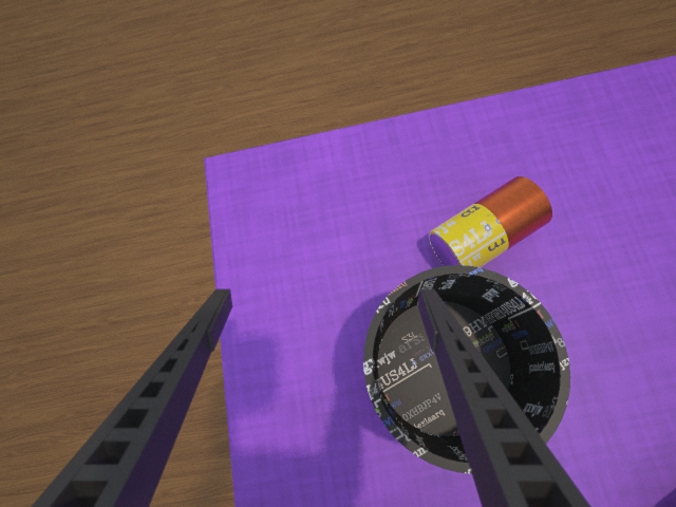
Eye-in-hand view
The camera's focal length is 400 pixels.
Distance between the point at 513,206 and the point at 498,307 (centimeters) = 5.7
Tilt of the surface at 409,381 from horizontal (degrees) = 0
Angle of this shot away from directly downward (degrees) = 18
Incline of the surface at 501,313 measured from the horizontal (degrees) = 88
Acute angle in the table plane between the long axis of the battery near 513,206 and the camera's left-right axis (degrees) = 32
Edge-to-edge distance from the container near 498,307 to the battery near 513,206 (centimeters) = 0.8
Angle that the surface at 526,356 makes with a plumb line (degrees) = 2
